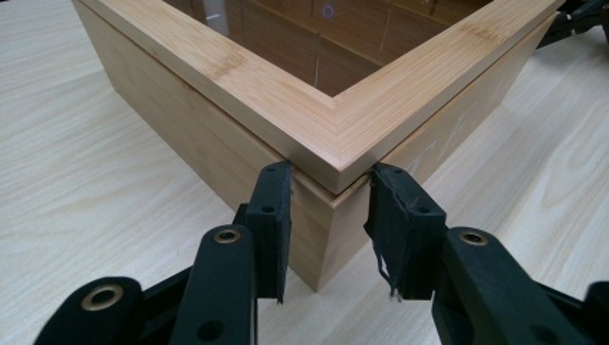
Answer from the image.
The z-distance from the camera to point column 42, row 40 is 30.7 cm.
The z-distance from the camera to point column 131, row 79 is 20.1 cm.
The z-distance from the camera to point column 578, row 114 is 26.2 cm.
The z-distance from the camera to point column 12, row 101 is 24.2 cm.
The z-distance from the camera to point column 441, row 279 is 7.2 cm.
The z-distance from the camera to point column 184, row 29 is 12.7 cm.
